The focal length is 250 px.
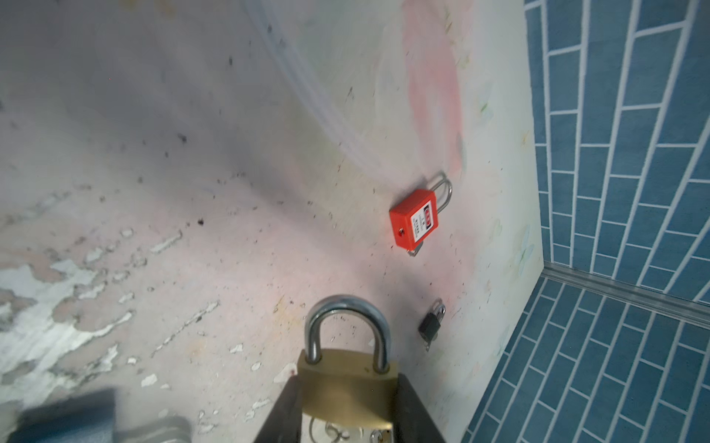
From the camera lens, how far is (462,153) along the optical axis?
291 mm

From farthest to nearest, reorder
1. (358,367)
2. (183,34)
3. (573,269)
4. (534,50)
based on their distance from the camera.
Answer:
(573,269), (534,50), (183,34), (358,367)

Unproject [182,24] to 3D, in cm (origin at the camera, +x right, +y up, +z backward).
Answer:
(-7.6, 9.5, -11.6)

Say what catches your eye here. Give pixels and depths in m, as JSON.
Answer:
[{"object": "small black padlock", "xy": [429, 326], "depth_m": 0.325}, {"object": "brass padlock", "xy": [346, 380], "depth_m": 0.085}, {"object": "red padlock", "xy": [415, 222], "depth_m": 0.232}]

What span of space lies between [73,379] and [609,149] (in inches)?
25.54

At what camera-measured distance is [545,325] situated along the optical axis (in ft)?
2.223

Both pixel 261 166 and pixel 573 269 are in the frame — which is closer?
pixel 261 166

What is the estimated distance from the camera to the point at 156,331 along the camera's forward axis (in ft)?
0.458

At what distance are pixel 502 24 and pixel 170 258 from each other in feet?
1.264

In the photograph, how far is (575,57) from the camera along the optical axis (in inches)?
13.12

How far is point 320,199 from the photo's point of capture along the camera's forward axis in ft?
0.608

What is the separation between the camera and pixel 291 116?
0.515ft

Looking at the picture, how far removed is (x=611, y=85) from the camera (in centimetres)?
33.4

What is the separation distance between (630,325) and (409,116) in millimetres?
777

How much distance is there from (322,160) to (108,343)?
0.512 ft

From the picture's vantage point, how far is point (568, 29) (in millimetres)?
318

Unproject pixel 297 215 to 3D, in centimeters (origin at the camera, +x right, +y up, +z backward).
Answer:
(-3.4, 1.7, -17.7)
